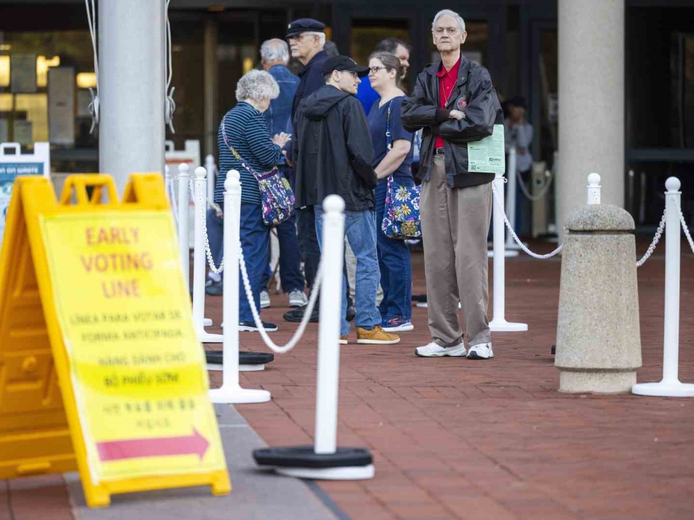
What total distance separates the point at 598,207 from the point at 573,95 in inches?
627

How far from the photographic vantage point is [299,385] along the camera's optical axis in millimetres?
12396

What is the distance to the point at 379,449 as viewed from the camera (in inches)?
380

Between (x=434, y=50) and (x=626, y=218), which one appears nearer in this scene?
(x=626, y=218)

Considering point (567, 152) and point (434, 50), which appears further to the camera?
point (434, 50)

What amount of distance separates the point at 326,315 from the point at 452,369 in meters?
4.83

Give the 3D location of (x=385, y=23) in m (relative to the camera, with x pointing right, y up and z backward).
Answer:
(0.57, 3.46, -34.31)

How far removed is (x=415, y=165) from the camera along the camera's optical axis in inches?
623

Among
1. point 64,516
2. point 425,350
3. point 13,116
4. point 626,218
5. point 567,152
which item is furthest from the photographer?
point 13,116

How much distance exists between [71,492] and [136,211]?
1.06 m

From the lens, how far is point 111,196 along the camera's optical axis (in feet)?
28.5

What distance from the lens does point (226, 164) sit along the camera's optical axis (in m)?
16.5

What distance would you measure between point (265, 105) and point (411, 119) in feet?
8.53

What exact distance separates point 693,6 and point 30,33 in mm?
9844

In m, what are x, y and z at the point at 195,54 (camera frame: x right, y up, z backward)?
(-2.23, 3.03, -34.57)

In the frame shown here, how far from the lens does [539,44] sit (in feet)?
114

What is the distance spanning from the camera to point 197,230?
14897 millimetres

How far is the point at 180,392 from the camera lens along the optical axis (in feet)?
27.3

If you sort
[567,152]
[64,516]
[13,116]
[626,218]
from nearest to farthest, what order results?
[64,516]
[626,218]
[567,152]
[13,116]

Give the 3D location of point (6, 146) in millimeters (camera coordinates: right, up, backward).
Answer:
(-3855, 1280, -26537)

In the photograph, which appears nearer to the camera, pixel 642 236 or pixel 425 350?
pixel 425 350

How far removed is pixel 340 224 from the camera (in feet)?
28.6

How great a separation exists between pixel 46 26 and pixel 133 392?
26.5 meters
